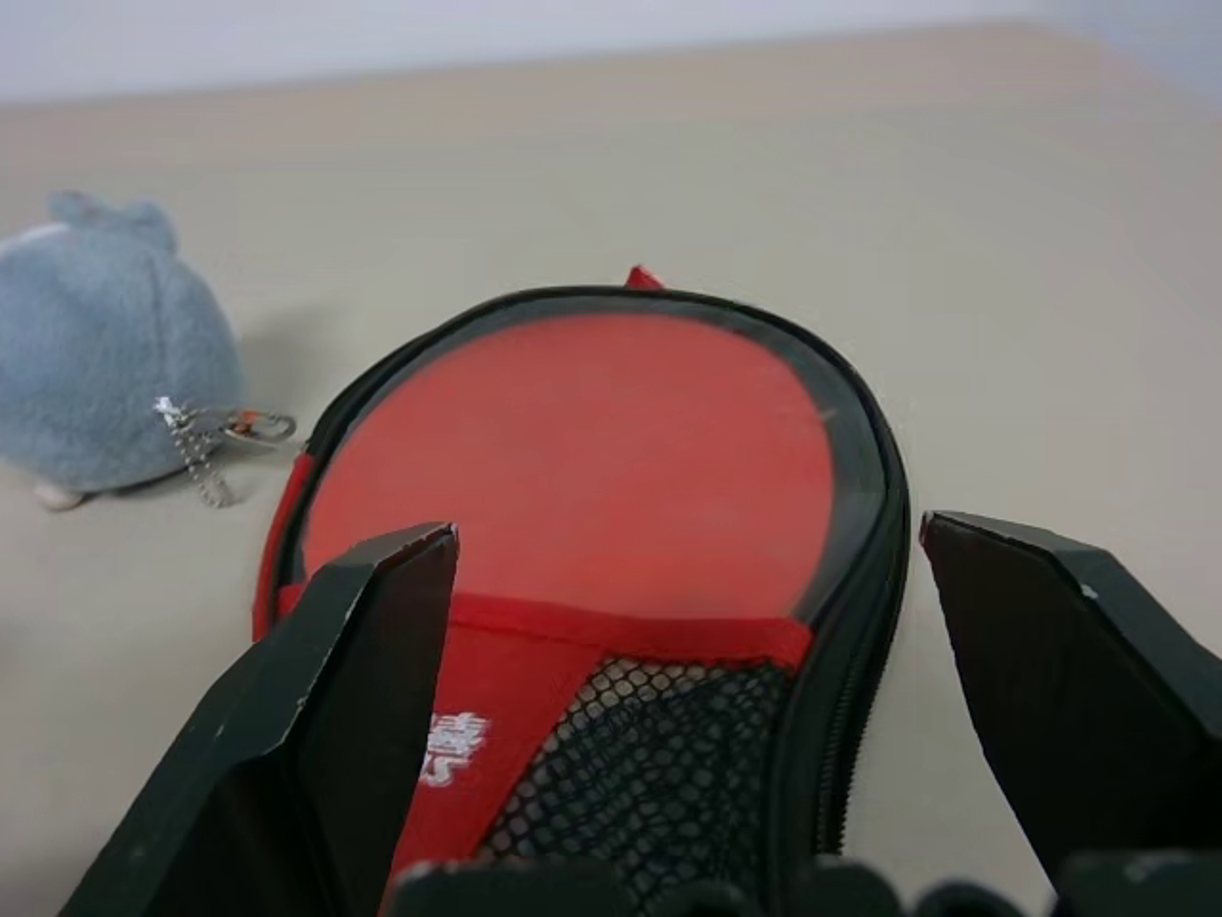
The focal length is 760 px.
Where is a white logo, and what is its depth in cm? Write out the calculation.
Location: (455, 734)
Endpoints: (448, 784), (462, 713)
Apparent size = sqrt((462 - 448)**2 + (784 - 713)**2) = 72 px
Actual size ~ 1.4 cm
Depth = focal length * actual size / apparent size = 760 * 1.4 / 72 = 14.8 cm
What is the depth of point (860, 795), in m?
0.157
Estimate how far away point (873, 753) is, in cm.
16.3
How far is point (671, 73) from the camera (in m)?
0.538
